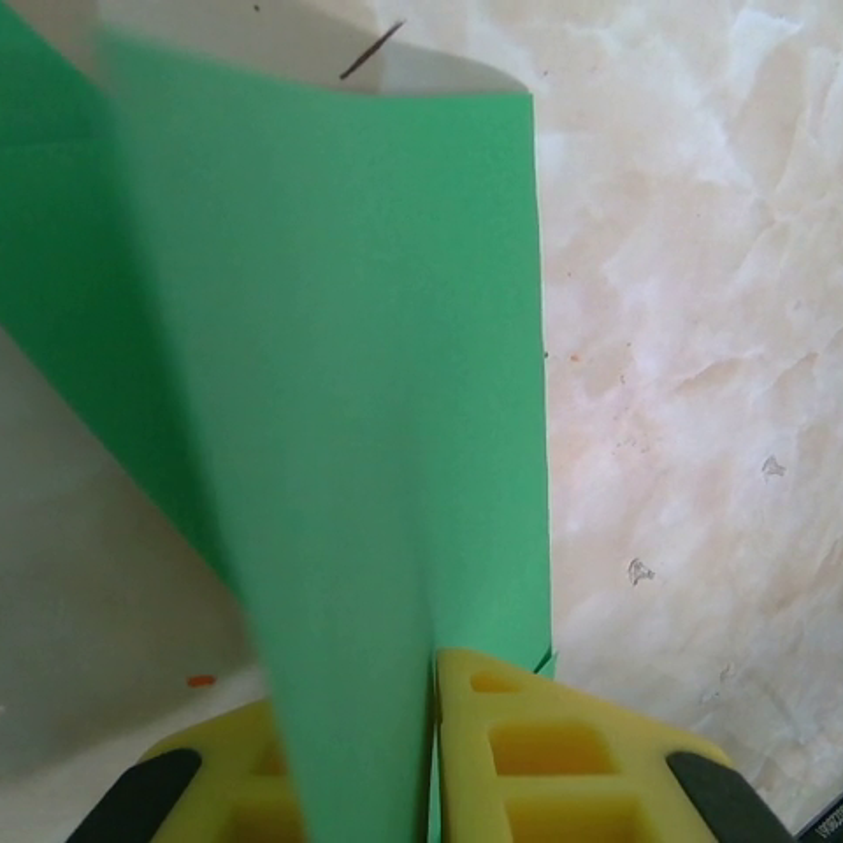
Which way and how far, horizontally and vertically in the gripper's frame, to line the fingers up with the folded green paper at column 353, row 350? Left: 0.010m; up: 0.044m.
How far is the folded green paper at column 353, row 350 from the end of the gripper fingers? 0.046m.
